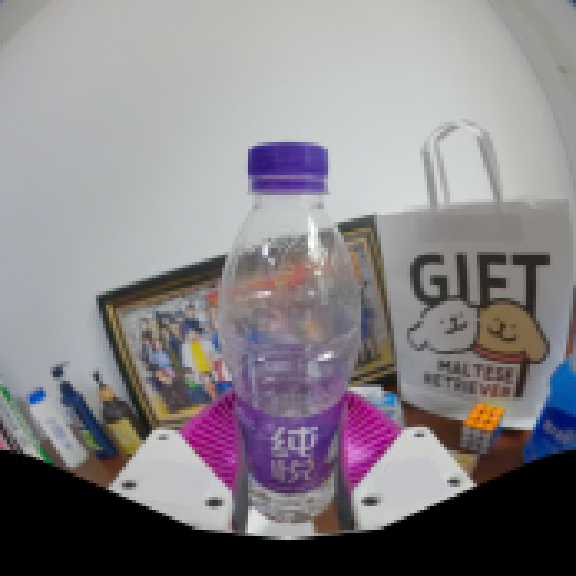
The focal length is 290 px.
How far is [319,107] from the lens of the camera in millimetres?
545

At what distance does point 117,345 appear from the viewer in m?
0.52

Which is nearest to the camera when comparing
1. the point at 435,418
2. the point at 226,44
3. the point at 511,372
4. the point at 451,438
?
the point at 511,372

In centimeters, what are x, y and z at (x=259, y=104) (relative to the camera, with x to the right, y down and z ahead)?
(-6.2, -39.6, 53.3)

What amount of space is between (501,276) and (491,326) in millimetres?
71

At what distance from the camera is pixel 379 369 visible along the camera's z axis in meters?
0.56

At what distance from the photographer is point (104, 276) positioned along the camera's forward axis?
1.855 ft

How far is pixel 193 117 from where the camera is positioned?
0.53 metres

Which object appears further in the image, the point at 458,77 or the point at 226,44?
the point at 458,77

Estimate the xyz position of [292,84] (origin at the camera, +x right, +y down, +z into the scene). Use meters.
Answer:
(0.010, -0.454, 0.530)

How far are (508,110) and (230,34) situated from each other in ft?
2.82

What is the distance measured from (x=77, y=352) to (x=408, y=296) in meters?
0.77

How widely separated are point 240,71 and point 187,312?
54.9 centimetres

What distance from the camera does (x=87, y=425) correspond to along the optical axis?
1.484 ft

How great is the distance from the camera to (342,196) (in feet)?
1.92

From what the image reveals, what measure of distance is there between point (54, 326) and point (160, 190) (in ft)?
1.54

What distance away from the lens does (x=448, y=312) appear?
1.184 feet

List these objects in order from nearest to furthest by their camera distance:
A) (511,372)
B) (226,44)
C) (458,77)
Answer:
1. (511,372)
2. (226,44)
3. (458,77)

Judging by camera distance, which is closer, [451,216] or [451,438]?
[451,216]

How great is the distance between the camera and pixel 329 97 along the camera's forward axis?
1.778 ft

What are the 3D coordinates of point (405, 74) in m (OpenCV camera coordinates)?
(0.302, -0.543, 0.539)

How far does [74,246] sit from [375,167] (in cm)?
72.7

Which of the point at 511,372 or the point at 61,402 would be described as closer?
the point at 511,372
